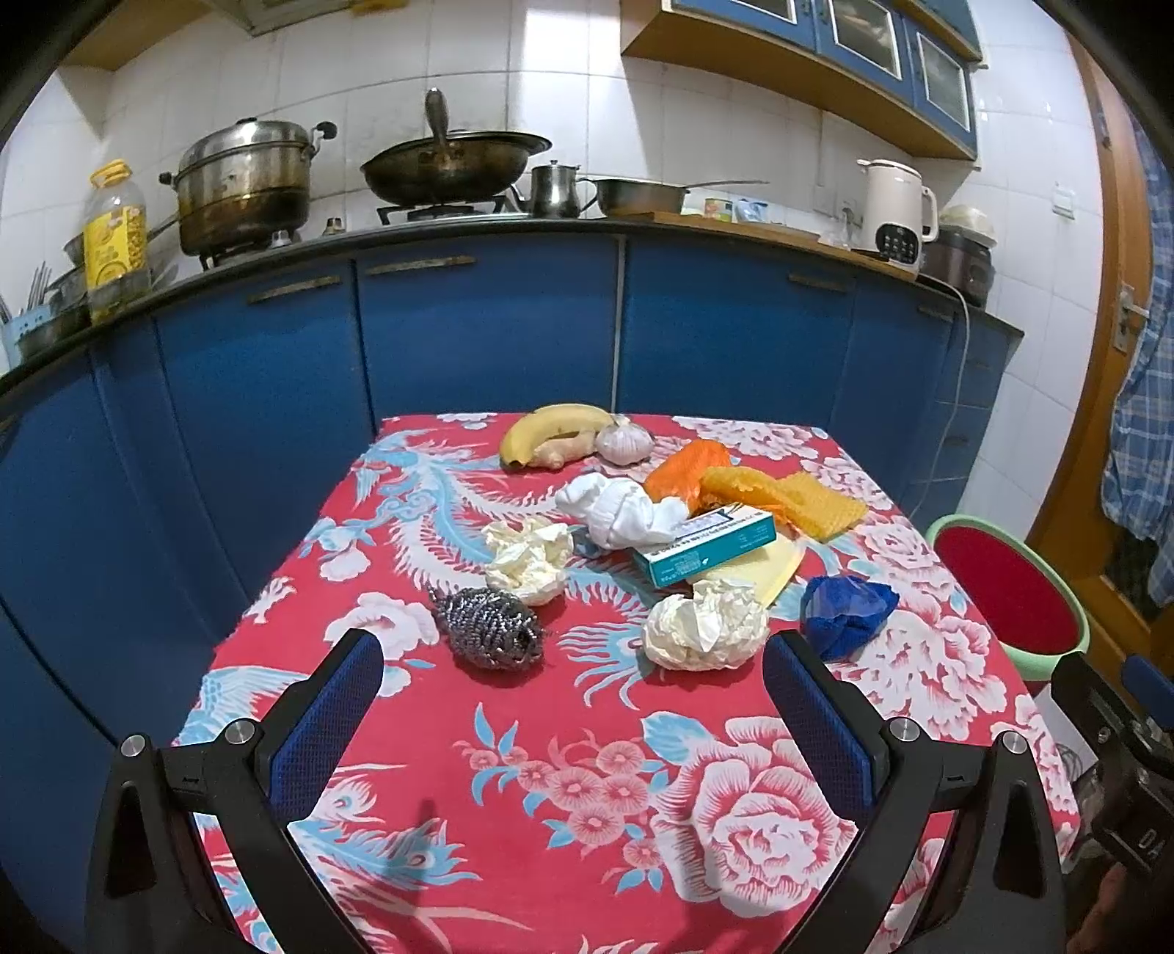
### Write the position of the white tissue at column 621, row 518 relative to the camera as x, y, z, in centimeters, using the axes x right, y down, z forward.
(2.8, 1.0, 28.3)

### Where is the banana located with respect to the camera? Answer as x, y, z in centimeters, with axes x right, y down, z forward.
(-2.9, -8.2, 46.1)

